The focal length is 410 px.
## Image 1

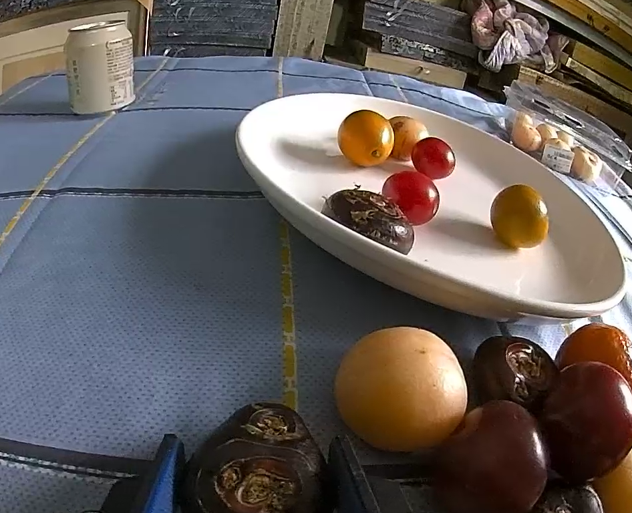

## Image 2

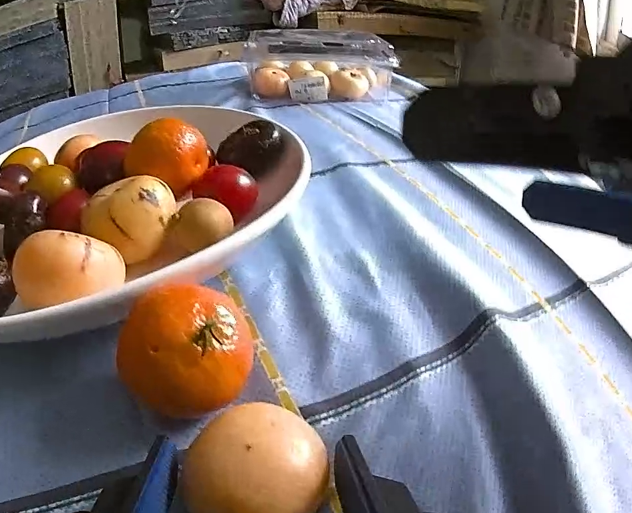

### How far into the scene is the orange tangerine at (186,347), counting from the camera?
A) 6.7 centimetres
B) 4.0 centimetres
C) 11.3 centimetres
C

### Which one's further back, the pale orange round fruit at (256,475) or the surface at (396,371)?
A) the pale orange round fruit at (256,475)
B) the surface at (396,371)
B

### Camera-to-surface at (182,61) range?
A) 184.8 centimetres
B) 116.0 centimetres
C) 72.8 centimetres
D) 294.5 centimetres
B

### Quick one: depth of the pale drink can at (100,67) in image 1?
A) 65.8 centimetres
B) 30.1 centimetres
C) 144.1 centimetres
B

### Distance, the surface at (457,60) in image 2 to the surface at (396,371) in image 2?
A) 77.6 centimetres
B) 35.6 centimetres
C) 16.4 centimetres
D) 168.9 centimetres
D

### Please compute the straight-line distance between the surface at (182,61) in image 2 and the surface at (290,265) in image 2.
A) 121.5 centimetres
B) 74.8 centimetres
A

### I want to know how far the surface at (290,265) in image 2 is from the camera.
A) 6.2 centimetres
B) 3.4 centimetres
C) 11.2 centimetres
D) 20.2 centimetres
D

